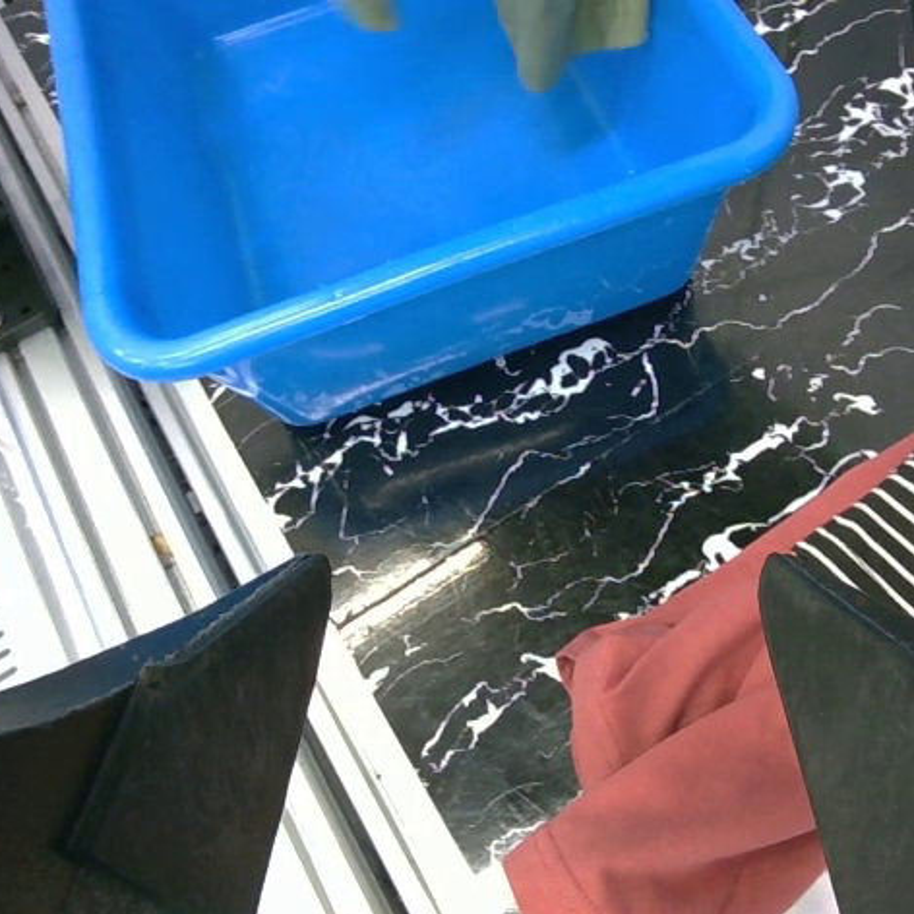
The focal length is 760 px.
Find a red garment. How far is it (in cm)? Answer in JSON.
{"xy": [688, 833], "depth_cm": 27.4}
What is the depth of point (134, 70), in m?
0.418
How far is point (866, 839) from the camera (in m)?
0.101
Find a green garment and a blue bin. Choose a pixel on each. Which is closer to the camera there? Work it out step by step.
Green garment: at (554, 37), depth ≈ 38.5 cm
Blue bin: at (335, 213), depth ≈ 47.1 cm
Depths: 38.5 < 47.1
Answer: green garment
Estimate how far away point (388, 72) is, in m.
0.515
